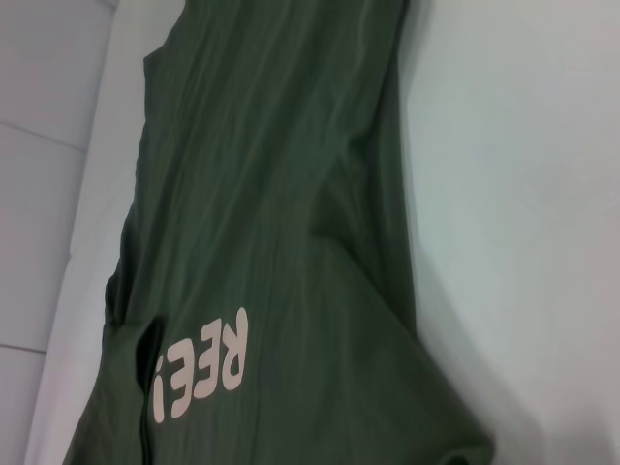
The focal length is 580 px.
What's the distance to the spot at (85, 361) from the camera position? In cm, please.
Roughly 72.3 cm
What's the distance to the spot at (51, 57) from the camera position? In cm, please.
Roughly 116.0 cm
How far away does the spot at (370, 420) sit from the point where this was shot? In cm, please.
Roughly 25.1 cm
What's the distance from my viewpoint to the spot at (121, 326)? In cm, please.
Roughly 56.1 cm
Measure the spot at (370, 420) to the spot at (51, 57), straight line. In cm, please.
Roughly 114.0 cm
